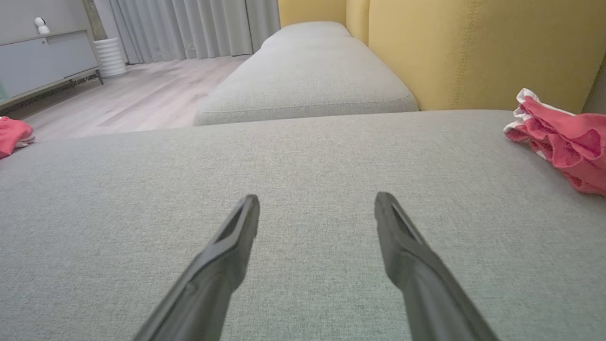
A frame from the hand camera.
is the camera less than 400 millimeters away from point (521, 217)
A. No
B. Yes
-> B
Depth to point (449, 93), please.
A. 605 millimeters
B. 288 millimeters
-> A
Report the depth value at point (78, 12).
A. 3025 millimeters
B. 12694 millimeters
C. 26001 millimeters
D. 6197 millimeters
-> A
Is point (434, 212) set back farther from the camera than point (241, 256)?
A. Yes
B. No
-> A
How far off is point (92, 182) from whoever took this picture?
A. 514 millimeters
B. 332 millimeters
-> B
Compute the depth of point (541, 184) in camera coordinates.
A. 264 millimeters
B. 378 millimeters
C. 185 millimeters
D. 129 millimeters
-> A
